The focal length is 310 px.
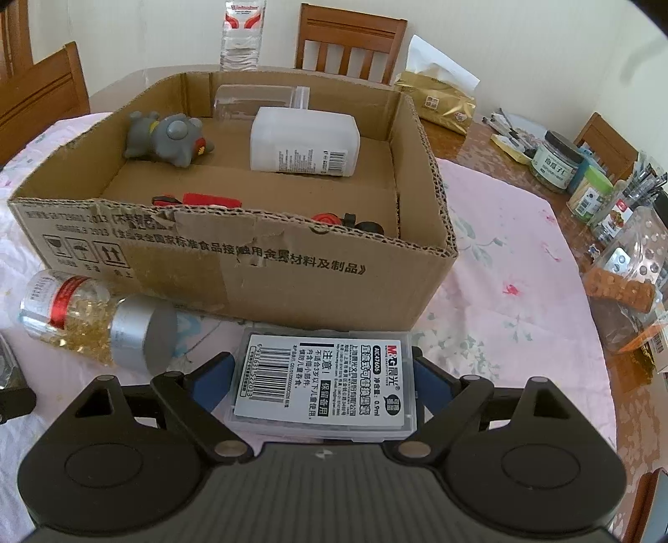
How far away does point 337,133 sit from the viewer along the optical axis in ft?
0.722

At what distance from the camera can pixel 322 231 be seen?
4.38 inches

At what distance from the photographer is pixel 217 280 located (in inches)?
5.54

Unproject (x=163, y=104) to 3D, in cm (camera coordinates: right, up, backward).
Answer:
(-16.6, 18.9, -25.1)

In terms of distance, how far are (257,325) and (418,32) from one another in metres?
1.254

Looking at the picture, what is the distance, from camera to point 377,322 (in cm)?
15.2

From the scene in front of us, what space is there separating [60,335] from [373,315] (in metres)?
0.161

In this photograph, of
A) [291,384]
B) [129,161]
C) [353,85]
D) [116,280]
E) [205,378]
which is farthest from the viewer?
[353,85]

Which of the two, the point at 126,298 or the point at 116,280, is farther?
the point at 116,280

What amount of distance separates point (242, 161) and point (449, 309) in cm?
20.0

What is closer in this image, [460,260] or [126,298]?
[126,298]

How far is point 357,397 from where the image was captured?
12.4 centimetres

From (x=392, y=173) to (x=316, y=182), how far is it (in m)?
0.078

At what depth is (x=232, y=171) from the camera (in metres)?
0.231

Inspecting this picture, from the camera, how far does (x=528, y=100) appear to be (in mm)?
936

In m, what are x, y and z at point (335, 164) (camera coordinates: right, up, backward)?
(0.010, 0.095, -0.229)

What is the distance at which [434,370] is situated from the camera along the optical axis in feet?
0.379

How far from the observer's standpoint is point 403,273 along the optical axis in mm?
123

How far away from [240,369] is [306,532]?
103 mm

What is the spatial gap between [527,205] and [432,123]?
20.8cm

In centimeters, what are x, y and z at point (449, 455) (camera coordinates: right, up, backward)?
(2.5, -3.4, -5.1)

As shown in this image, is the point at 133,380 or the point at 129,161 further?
the point at 129,161

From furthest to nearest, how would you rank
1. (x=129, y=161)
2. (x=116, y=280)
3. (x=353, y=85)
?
(x=353, y=85), (x=129, y=161), (x=116, y=280)
